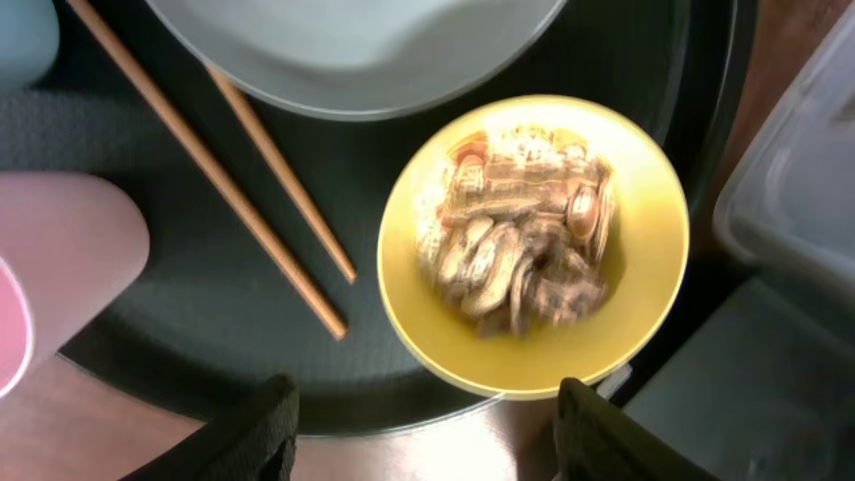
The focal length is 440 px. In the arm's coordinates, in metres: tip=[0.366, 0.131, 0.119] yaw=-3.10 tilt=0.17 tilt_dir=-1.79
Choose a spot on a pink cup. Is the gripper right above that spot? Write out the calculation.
Pink cup: at (72, 225)
Going straight down, the gripper lands at: (414, 259)
Gap right in the image ≈ -0.127 m
Gap up in the image ≈ 0.021 m
Image right, in the arm's axes = (cos(yaw), sin(yaw)) = (cos(-3.10), sin(-3.10)) = (-0.999, -0.042)
Image up, in the arm's axes = (-sin(yaw), cos(yaw)) = (0.042, -0.999)
Move = gap right · image right + gap up · image up = -0.127 · (-0.999, -0.042) + 0.021 · (0.042, -0.999) = (0.128, -0.016) m
Target = tip + move = (0.366, 0.131) + (0.128, -0.016) = (0.494, 0.115) m
Length of the move = √(0.128² + (-0.016)²) = 0.129 m
Lined up (within 0.02 m)? 0.129 ≥ 0.02, so no
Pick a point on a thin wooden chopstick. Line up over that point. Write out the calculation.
Thin wooden chopstick: at (108, 40)
Going straight down, the gripper lands at: (414, 259)
Gap right in the image ≈ -0.129 m
Gap up in the image ≈ 0.091 m
Image right, in the arm's axes = (cos(yaw), sin(yaw)) = (cos(-3.10), sin(-3.10)) = (-0.999, -0.042)
Image up, in the arm's axes = (-sin(yaw), cos(yaw)) = (0.042, -0.999)
Move = gap right · image right + gap up · image up = -0.129 · (-0.999, -0.042) + 0.091 · (0.042, -0.999) = (0.133, -0.085) m
Target = tip + move = (0.366, 0.131) + (0.133, -0.085) = (0.499, 0.046) m
Length of the move = √(0.133² + (-0.085)²) = 0.158 m
Lined up to begin with (within 0.02 m)? 0.158 ≥ 0.02, so no
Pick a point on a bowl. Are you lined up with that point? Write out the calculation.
Bowl: at (505, 366)
Going straight down, the gripper lands at: (414, 259)
Gap right in the image ≈ 0.040 m
Gap up in the image ≈ -0.047 m
Image right, in the arm's axes = (cos(yaw), sin(yaw)) = (cos(-3.10), sin(-3.10)) = (-0.999, -0.042)
Image up, in the arm's axes = (-sin(yaw), cos(yaw)) = (0.042, -0.999)
Move = gap right · image right + gap up · image up = 0.040 · (-0.999, -0.042) + (-0.047) · (0.042, -0.999) = (-0.042, 0.045) m
Target = tip + move = (0.366, 0.131) + (-0.042, 0.045) = (0.324, 0.176) m
Length of the move = √((-0.042)² + 0.045²) = 0.062 m
Lined up (within 0.02 m)? 0.062 ≥ 0.02, so no
